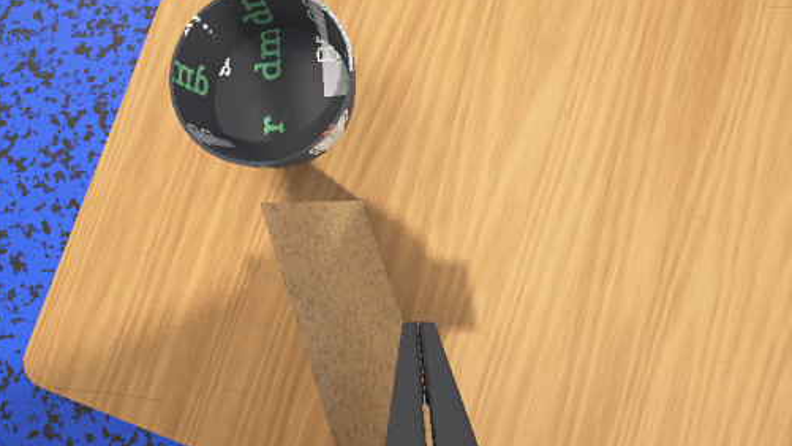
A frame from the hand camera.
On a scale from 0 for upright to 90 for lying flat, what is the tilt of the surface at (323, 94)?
around 90°
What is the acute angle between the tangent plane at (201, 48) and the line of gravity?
around 7°
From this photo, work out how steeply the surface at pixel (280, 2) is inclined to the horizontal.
around 83°
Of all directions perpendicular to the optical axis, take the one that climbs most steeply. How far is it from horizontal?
around 3°
